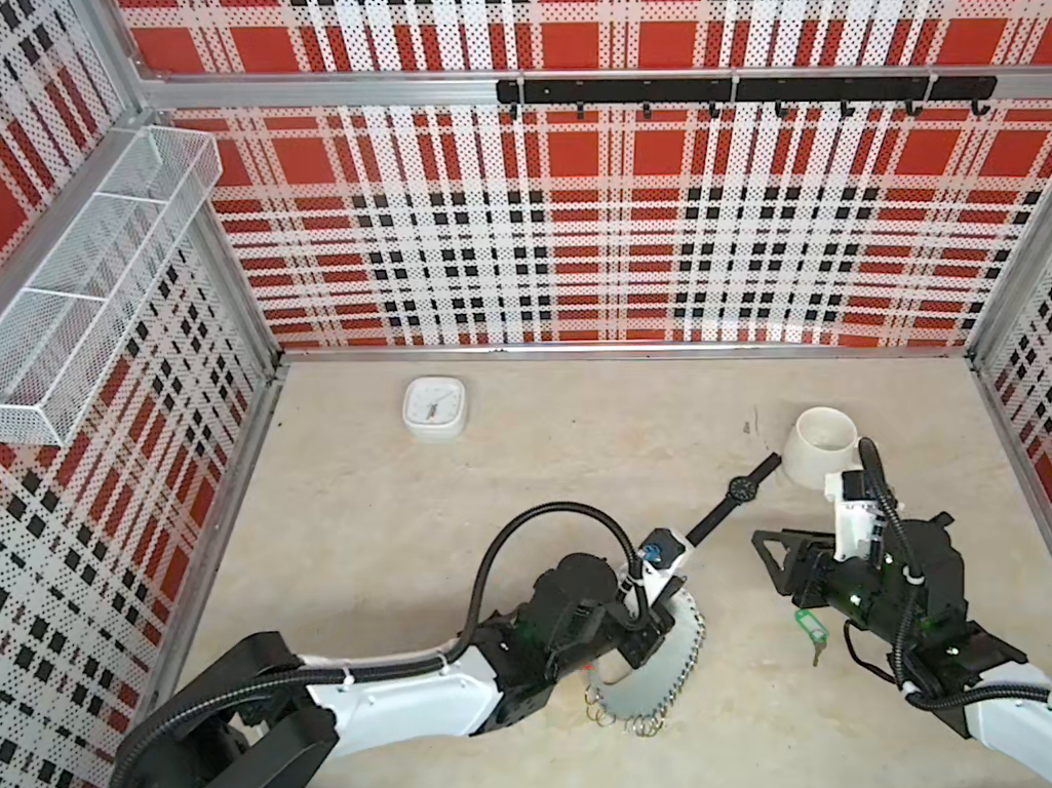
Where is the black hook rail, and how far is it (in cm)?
(716, 92), 92.0 cm
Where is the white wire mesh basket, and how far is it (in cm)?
(21, 385), 69.0 cm
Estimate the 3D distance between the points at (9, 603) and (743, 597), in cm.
79.7
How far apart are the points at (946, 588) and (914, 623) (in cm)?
4.0
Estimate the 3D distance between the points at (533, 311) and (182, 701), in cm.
88.5
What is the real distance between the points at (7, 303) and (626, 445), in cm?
74.6
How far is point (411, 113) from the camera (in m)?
0.97
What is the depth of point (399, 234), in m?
1.13
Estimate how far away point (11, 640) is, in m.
0.73
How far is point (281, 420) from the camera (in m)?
1.17
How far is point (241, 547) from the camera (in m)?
1.03
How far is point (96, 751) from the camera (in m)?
0.85
